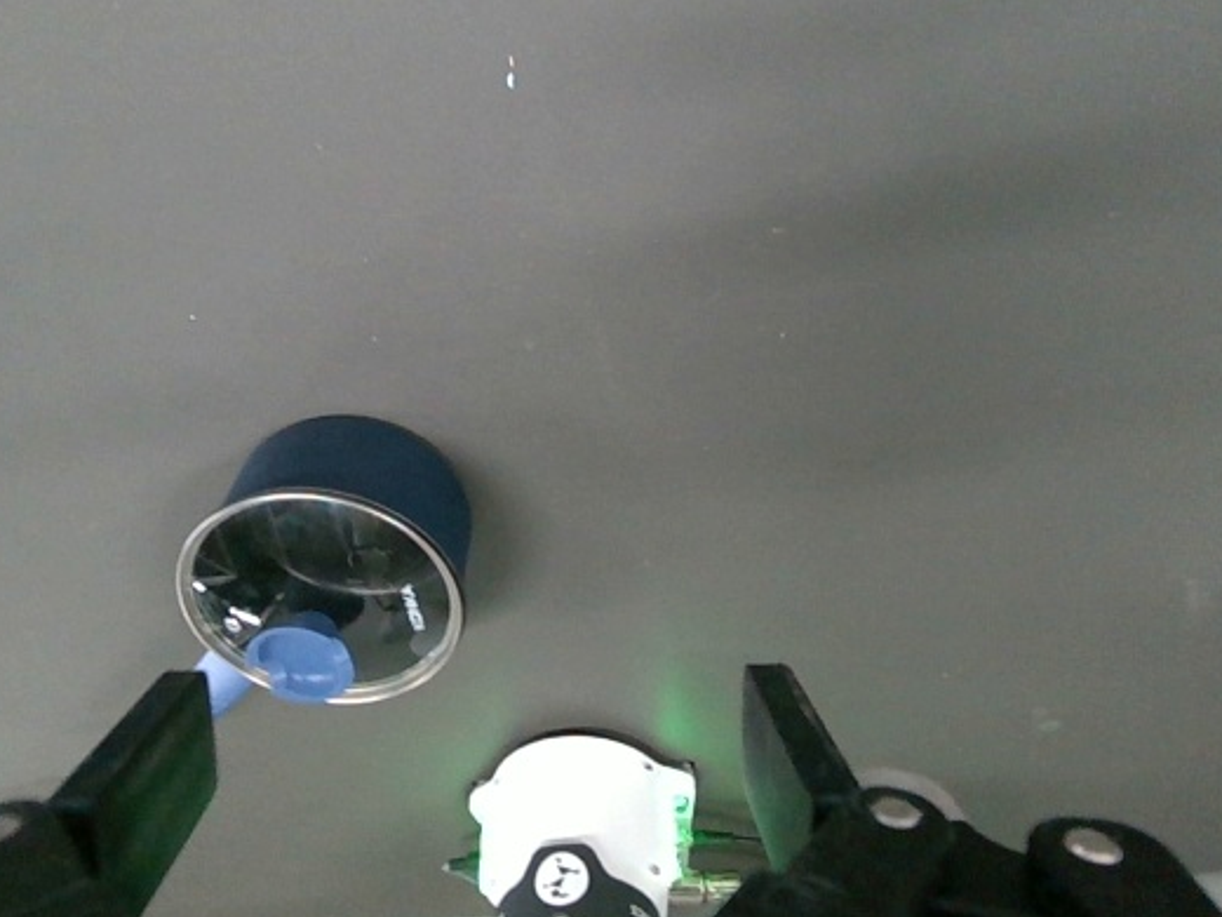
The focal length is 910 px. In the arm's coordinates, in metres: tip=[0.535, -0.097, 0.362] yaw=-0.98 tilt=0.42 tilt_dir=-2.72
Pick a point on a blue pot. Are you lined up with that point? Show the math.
Blue pot: pixel (339, 556)
Going straight down, the gripper lands at: (566, 167)
Error right in the picture ≈ -0.125 m
Error up in the picture ≈ -0.200 m
Picture right, in the arm's axes = (cos(yaw), sin(yaw)) = (cos(-0.98), sin(-0.98)) = (0.557, -0.830)
Picture up, in the arm's axes = (-sin(yaw), cos(yaw)) = (0.830, 0.557)
Move = error right × picture right + error up × picture up = -0.125 × (0.557, -0.830) + (-0.200) × (0.830, 0.557) = (-0.236, -0.008) m
Goal = tip + move = (0.535, -0.097) + (-0.236, -0.008) = (0.299, -0.105) m
Length of the move = √((-0.236)² + (-0.008)²) = 0.236 m
Lined up (within 0.02 m)? 0.236 ≥ 0.02, so no
